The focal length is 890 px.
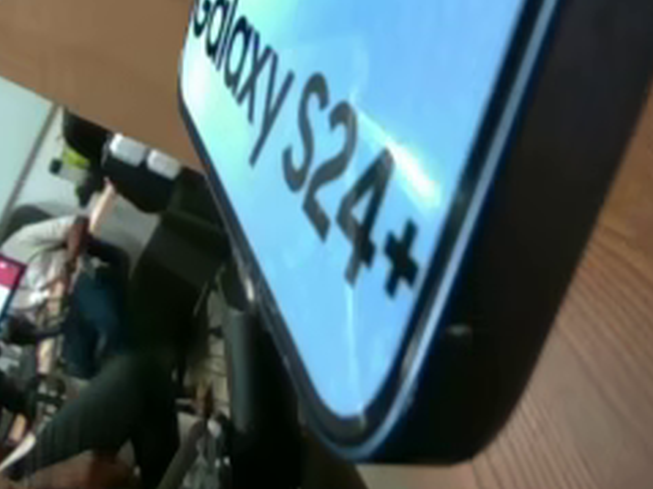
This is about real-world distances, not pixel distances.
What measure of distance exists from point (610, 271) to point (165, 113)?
0.45m

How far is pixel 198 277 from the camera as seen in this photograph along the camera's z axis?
140.97 inches

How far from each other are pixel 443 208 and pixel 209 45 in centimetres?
5.8

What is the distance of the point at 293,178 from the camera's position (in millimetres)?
65

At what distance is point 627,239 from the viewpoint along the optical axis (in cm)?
57.8

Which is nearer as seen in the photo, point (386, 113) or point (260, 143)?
point (386, 113)

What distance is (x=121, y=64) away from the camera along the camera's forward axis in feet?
2.71

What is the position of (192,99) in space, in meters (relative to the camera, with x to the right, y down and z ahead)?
(-0.015, -0.017, 0.099)

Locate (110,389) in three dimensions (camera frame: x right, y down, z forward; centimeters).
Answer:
(-48.3, 31.9, 200.9)

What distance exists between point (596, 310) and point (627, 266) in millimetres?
34

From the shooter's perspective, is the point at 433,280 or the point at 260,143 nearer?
the point at 433,280

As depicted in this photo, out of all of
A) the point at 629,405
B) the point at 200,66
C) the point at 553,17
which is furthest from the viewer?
the point at 629,405

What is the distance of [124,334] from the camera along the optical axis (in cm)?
353.5

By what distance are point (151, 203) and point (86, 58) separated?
0.67 m

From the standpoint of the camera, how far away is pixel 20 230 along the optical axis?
371.9cm

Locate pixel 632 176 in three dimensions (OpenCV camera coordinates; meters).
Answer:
(0.203, -0.047, 0.597)

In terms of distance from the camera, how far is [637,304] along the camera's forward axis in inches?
21.70

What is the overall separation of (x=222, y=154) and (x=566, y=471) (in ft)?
1.69

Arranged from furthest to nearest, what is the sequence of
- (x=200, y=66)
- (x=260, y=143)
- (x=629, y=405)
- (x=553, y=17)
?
(x=629, y=405), (x=200, y=66), (x=260, y=143), (x=553, y=17)

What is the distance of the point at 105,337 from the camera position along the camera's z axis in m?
3.44

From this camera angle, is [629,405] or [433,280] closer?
[433,280]

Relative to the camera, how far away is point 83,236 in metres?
3.59
